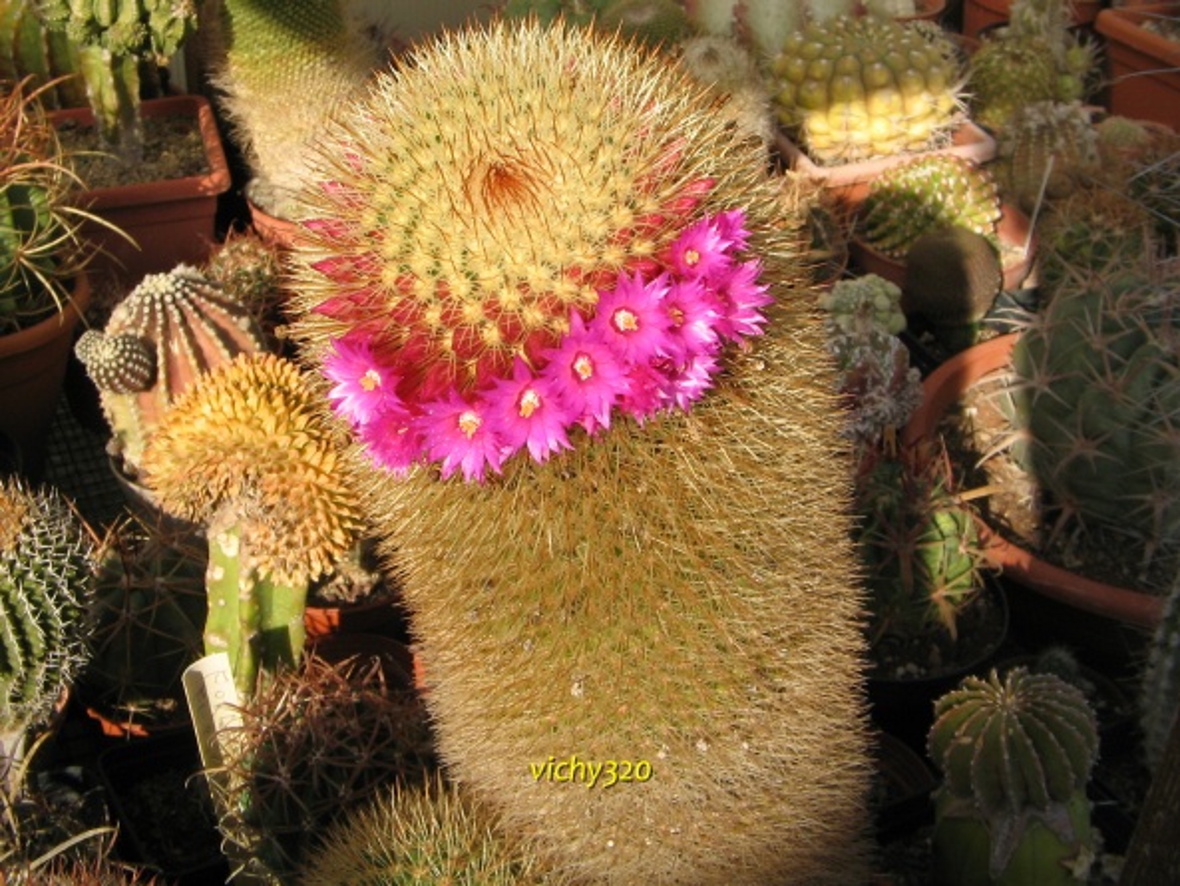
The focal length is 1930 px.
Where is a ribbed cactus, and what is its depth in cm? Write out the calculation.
Location: (255, 502)
Opposite edges: (243, 355), (271, 673)
Apparent span = √((271 - 243)² + (673 - 355)²) = 319 px
True span ≈ 8.3 cm
Distance from the camera = focal length · true span / apparent span = 1930 · 8.3 / 319 = 50.2 cm
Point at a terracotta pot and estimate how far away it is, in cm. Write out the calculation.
Location: (993, 542)
Opposite edges: (938, 369), (1135, 626)
Apparent span = √((1135 - 938)² + (626 - 369)²) = 324 px
True span ≈ 10.4 cm
Distance from the camera = focal length · true span / apparent span = 1930 · 10.4 / 324 = 62.0 cm
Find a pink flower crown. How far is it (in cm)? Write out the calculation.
Location: (572, 375)
Opposite edges: (361, 439), (767, 291)
Apparent span = √((767 - 361)² + (439 - 291)²) = 432 px
True span ≈ 8.5 cm
Distance from the camera = focal length · true span / apparent span = 1930 · 8.5 / 432 = 38.0 cm
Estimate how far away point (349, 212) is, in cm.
39.9
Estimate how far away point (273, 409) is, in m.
0.501
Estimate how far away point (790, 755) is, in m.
0.434
